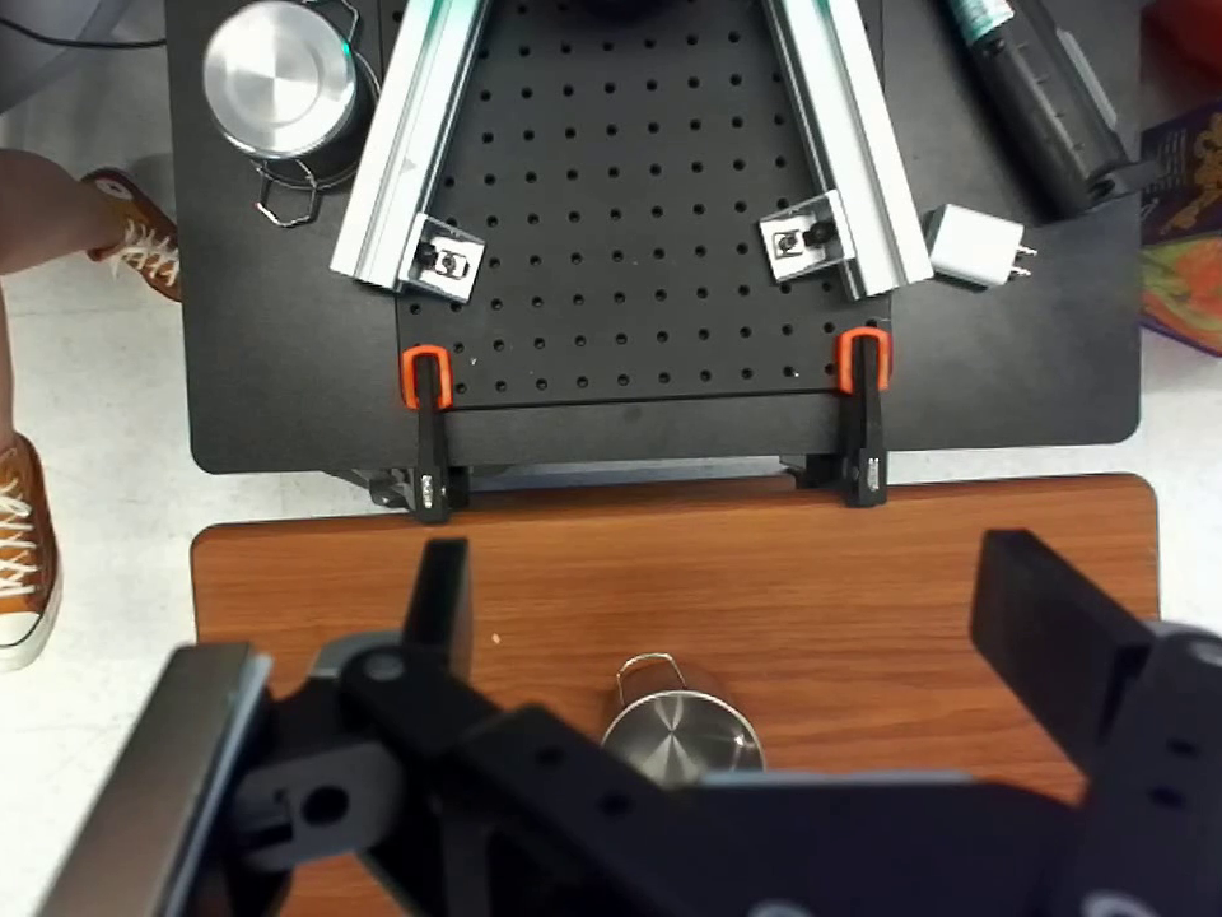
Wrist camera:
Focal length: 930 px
The distance from the pot seen at (680, 738) to the black perforated platform seen at (629, 217) is 32cm.
The white charger lies at roughly 56cm from the camera.
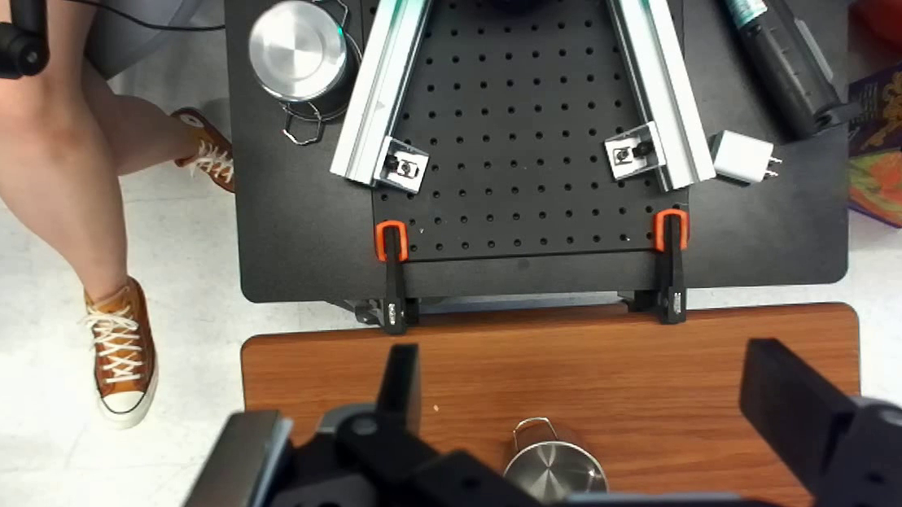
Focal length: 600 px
The distance from the white charger seen at (745, 155) to the pot seen at (554, 468) is 35cm.
The pot lies at roughly 57cm from the camera.
